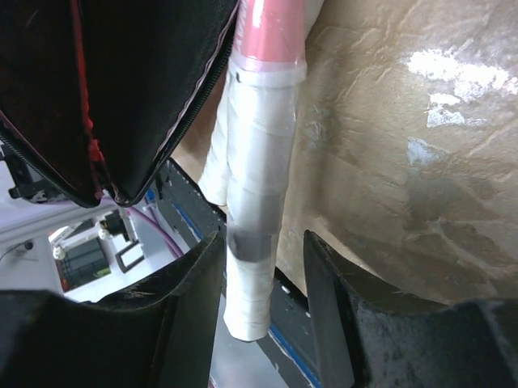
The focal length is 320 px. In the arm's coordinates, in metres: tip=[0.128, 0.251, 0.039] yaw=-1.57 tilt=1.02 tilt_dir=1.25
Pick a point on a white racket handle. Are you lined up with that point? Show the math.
White racket handle: at (255, 203)
Going straight down, the gripper lands at: (262, 237)
Gap right in the picture ≈ 0.009 m, after correcting for the viewing angle (in raw pixels, the point is left of the landing spot)
Gap up in the picture ≈ 0.029 m
Picture right, in the arm's axes = (cos(yaw), sin(yaw)) = (cos(-1.57), sin(-1.57)) = (0.001, -1.000)
Picture up, in the arm's axes = (-sin(yaw), cos(yaw)) = (1.000, 0.001)
Move = gap right × picture right + gap up × picture up = 0.009 × (0.001, -1.000) + 0.029 × (1.000, 0.001) = (0.029, -0.009) m
New position = tip + move = (0.128, 0.251) + (0.029, -0.009) = (0.157, 0.242) m
Length of the move = √(0.029² + (-0.009)²) = 0.030 m
Lined up (within 0.02 m)? 0.030 ≥ 0.02, so no
